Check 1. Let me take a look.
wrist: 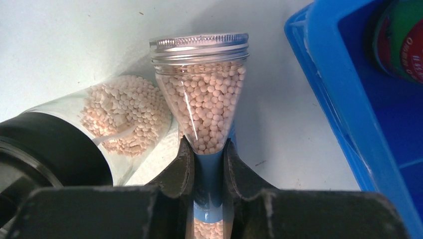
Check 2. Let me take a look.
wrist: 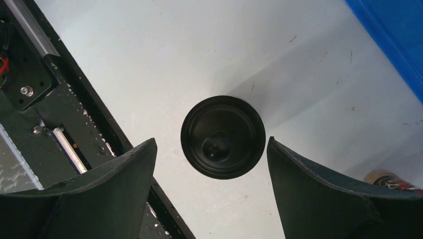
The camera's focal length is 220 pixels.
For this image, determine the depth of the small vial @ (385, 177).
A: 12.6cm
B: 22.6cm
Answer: B
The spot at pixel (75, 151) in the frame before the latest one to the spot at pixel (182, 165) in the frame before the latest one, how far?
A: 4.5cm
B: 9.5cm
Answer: A
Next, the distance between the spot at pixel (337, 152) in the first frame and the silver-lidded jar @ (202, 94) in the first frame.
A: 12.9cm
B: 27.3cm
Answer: A
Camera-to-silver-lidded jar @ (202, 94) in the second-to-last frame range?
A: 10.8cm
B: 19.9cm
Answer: A
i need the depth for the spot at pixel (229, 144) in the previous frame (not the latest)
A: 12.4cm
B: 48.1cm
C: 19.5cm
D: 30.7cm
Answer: A
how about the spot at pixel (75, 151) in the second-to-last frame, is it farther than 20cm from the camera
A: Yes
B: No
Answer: B
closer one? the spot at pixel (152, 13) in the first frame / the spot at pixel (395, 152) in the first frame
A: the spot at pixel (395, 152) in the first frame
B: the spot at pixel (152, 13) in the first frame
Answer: A
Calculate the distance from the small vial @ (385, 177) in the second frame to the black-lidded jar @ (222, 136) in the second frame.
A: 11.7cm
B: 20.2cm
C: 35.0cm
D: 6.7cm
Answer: B
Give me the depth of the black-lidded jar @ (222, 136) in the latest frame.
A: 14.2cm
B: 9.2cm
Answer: A
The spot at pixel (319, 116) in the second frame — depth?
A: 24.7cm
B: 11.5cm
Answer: A
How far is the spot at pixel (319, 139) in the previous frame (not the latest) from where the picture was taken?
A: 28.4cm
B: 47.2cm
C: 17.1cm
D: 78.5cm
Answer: C
